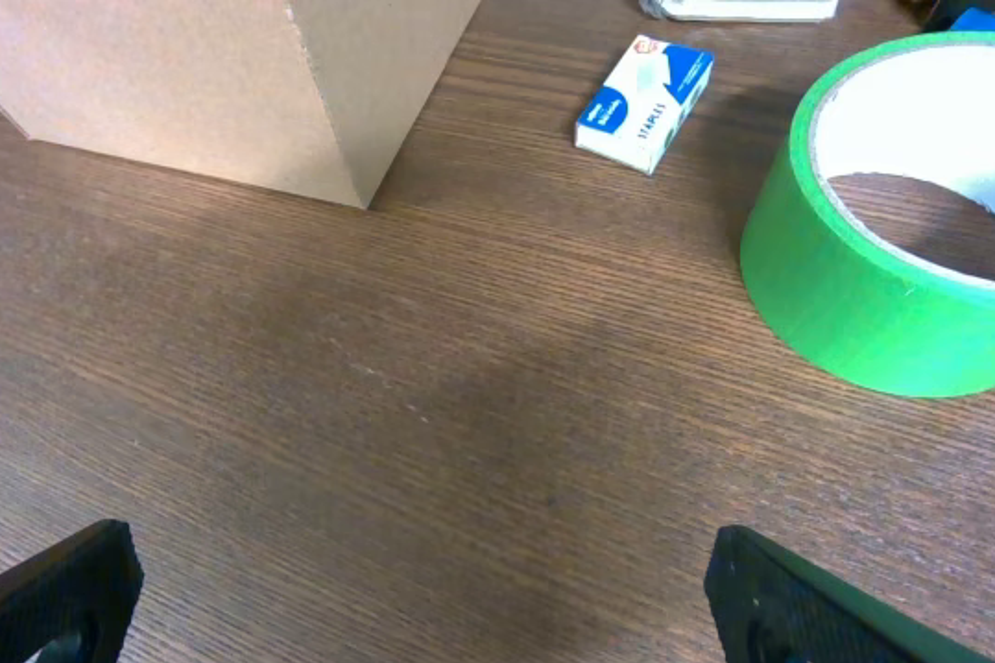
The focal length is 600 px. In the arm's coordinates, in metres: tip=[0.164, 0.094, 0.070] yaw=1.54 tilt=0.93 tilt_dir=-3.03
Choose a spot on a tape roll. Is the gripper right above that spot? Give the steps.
Tape roll: pixel (903, 324)
Spot straight below the gripper: (477, 593)
Gap right in the image ≈ 0.112 m
Gap up in the image ≈ 0.058 m
Image right, in the arm's axes = (cos(yaw), sin(yaw)) = (cos(1.54), sin(1.54)) = (0.031, 1.000)
Image up, in the arm's axes = (-sin(yaw), cos(yaw)) = (-1.000, 0.031)
Move = gap right × image right + gap up × image up = 0.112 × (0.031, 1.000) + 0.058 × (-1.000, 0.031) = (-0.055, 0.114) m
Goal = tip + move = (0.164, 0.094) + (-0.055, 0.114) = (0.109, 0.208) m
Distance to move = √((-0.055)² + 0.114²) = 0.127 m
Lined up (within 0.02 m)? 0.127 ≥ 0.02, so no
